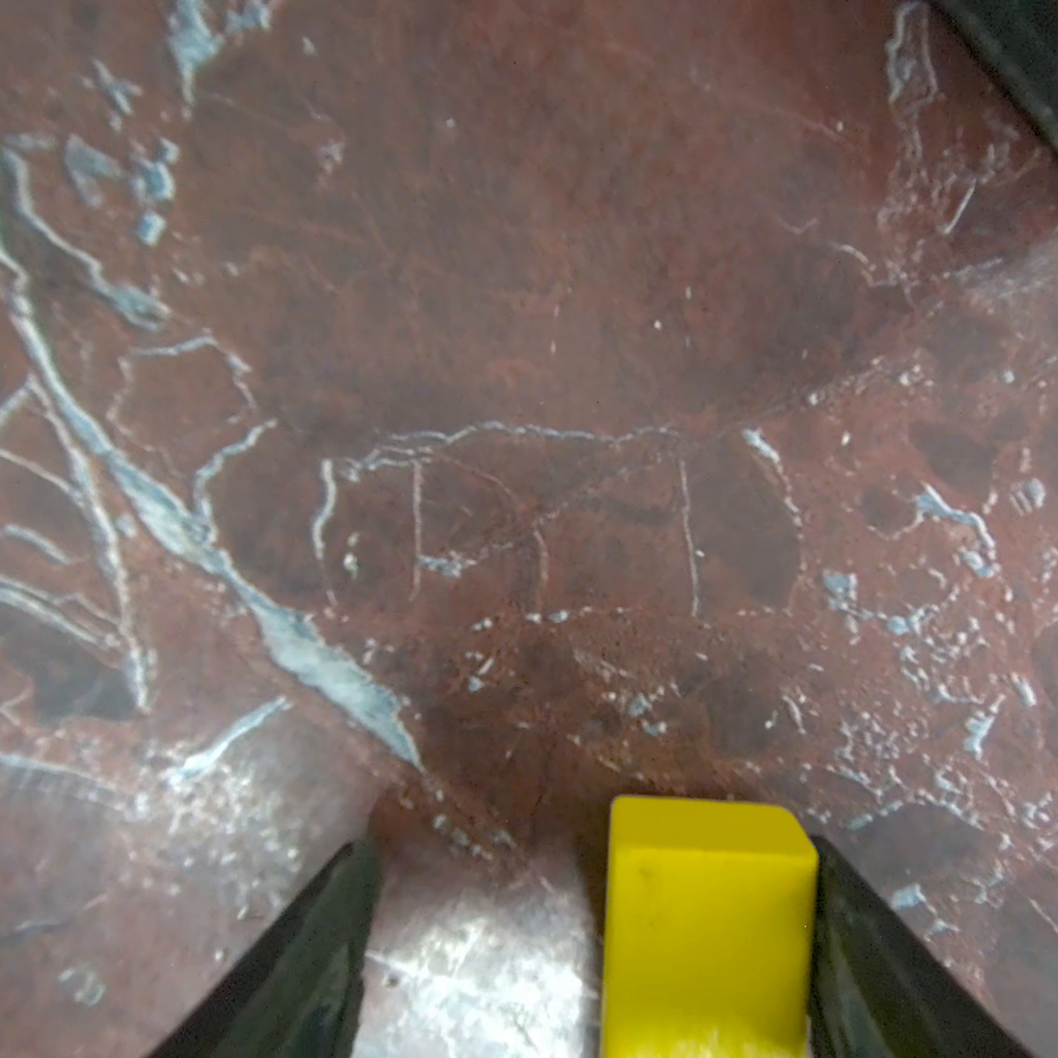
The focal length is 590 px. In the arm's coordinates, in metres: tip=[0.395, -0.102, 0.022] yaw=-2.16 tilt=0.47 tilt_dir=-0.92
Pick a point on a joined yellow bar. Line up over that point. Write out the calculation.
Joined yellow bar: pixel (711, 865)
Spot straight below the gripper: (584, 864)
Gap right in the image ≈ 0.015 m
Gap up in the image ≈ 0.006 m
Image right, in the arm's axes = (cos(yaw), sin(yaw)) = (cos(-2.16), sin(-2.16)) = (-0.556, -0.831)
Image up, in the arm's axes = (-sin(yaw), cos(yaw)) = (0.831, -0.556)
Move = gap right × image right + gap up × image up = 0.015 × (-0.556, -0.831) + 0.006 × (0.831, -0.556) = (-0.003, -0.016) m
New position = tip + move = (0.395, -0.102) + (-0.003, -0.016) = (0.392, -0.118) m
Distance to move = √((-0.003)² + (-0.016)²) = 0.016 m
Lined up before the move (within 0.02 m)? 0.016 < 0.02, so yes
